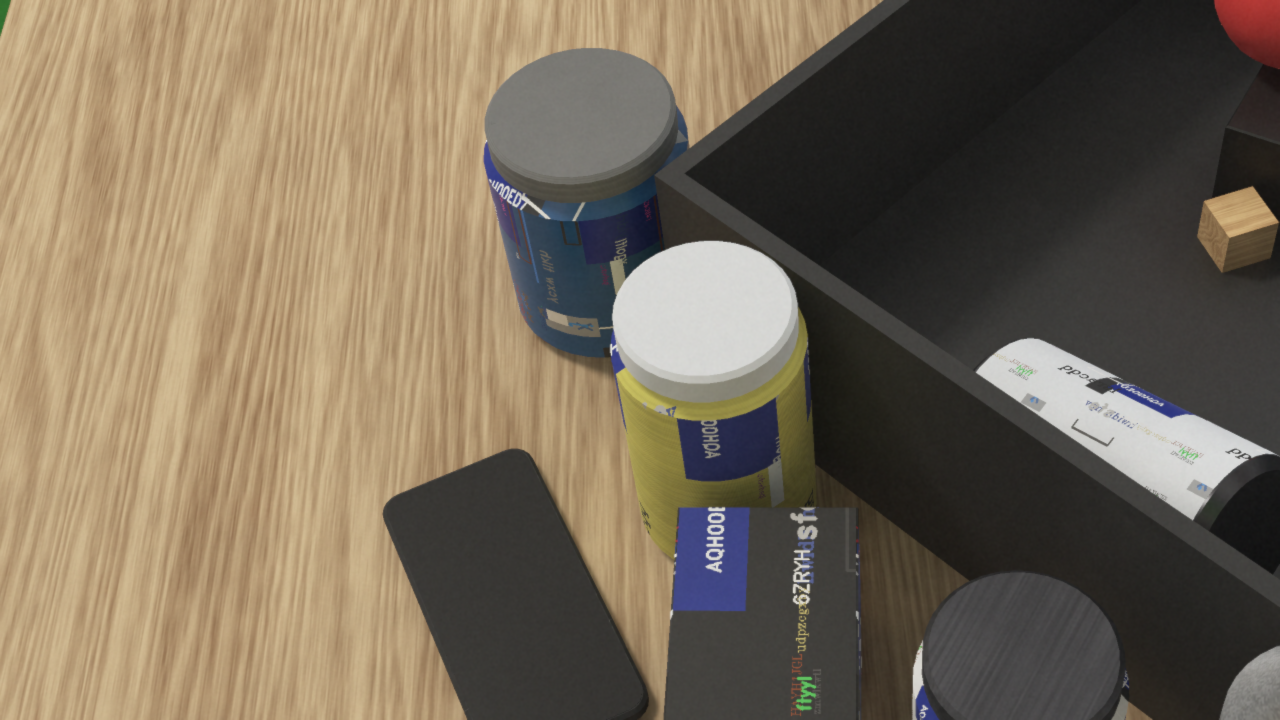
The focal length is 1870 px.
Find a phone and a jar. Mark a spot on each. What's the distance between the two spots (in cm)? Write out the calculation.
Phone: at (511, 597), depth ≈ 75.3 cm
Jar: at (579, 185), depth ≈ 74.7 cm
Difference in the image plane ≈ 16.8 cm
Depth difference = 75.3 - 74.7 = 0.6 cm
Straight-line distance = sqrt(difference in the image plane^2 + depth difference^2) = sqrt(16.8^2 + 0.6^2) = 16.8 cm
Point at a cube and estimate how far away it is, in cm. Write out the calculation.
Location: (1237, 229)
Edge pixels: (1227, 194), (1248, 264)
Size in the image = sqrt((1248 - 1227)^2 + (264 - 194)^2) = 73 px
Real size ≈ 3.3 cm
Distance = focal length * real size / size in the image = 1870 * 3.3 / 73 = 84.5 cm
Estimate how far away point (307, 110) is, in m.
0.958
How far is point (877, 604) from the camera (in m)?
0.743
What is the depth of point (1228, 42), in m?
0.912
